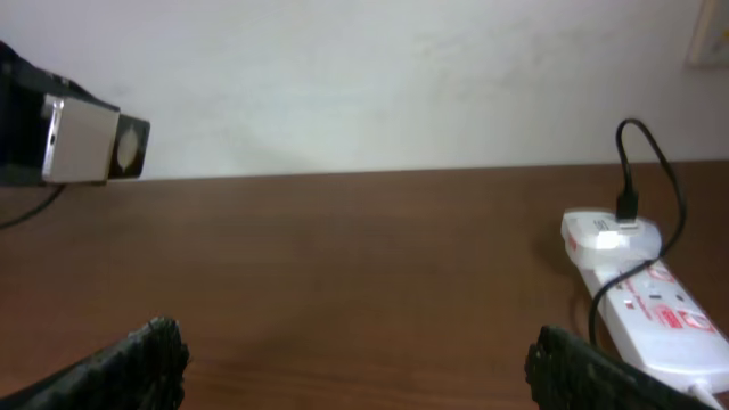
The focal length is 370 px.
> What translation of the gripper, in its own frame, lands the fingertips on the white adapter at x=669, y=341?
right 21.6 cm; down 12.4 cm; forward 12.4 cm
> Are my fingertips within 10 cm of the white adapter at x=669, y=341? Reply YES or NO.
NO
